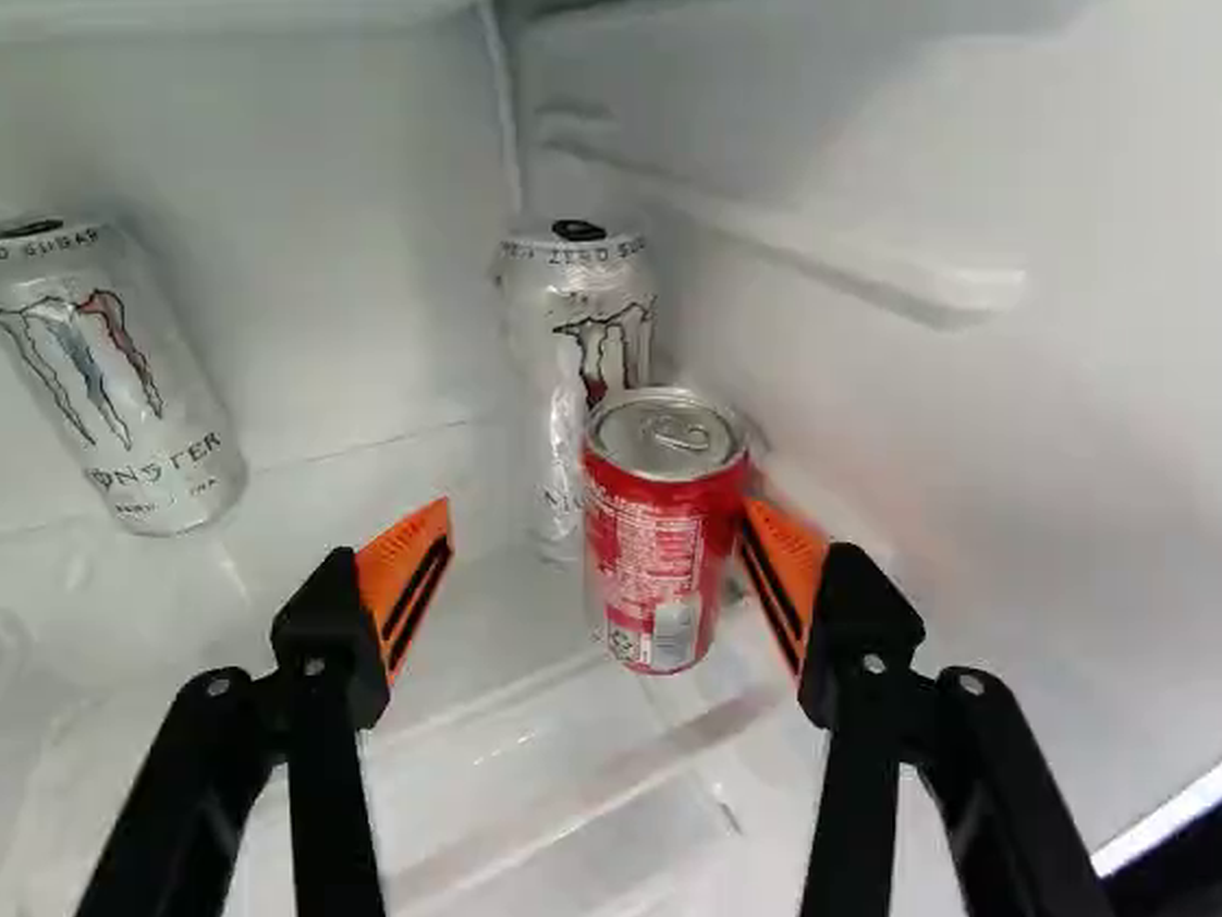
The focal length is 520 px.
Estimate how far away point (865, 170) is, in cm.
13.2
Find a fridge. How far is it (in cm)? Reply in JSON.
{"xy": [924, 129], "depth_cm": 11.7}
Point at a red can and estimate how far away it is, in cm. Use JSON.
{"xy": [663, 449], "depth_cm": 16.6}
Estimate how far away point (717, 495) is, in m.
0.159
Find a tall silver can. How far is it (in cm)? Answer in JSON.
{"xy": [77, 310], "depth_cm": 20.8}
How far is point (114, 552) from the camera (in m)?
0.318
